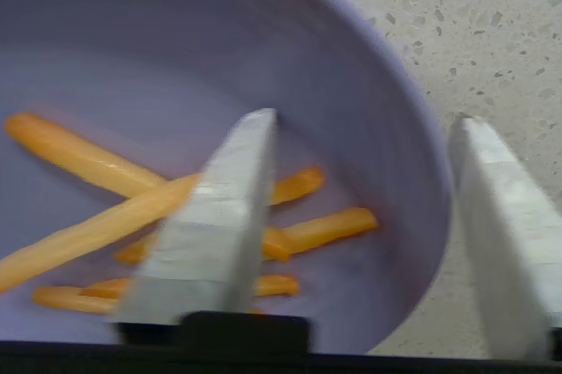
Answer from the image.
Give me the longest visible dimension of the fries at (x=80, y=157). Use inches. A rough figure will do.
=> It measures roughly 2 in.
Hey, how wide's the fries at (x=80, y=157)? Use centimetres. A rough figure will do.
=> The fries at (x=80, y=157): about 1 cm.
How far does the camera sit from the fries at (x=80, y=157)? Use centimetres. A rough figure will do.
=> Maybe 13 cm.
